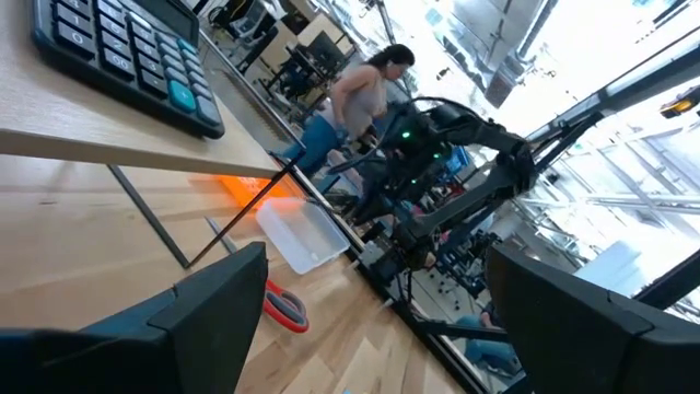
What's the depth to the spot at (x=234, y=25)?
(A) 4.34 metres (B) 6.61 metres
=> A
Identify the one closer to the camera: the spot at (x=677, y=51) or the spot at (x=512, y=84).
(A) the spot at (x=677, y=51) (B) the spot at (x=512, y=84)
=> A
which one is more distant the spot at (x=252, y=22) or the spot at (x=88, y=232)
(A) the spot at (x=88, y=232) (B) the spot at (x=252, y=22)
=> B
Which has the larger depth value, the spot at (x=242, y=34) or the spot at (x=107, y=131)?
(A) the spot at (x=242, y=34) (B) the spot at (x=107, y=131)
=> A
